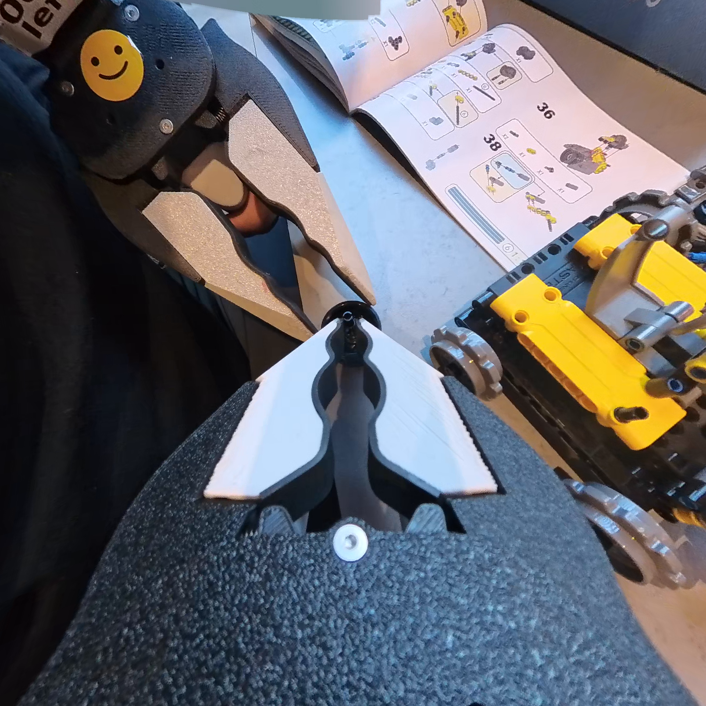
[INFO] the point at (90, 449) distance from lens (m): 0.144
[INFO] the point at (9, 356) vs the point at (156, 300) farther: point at (156, 300)
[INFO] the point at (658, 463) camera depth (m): 0.111
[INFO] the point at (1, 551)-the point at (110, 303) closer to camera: point at (1, 551)
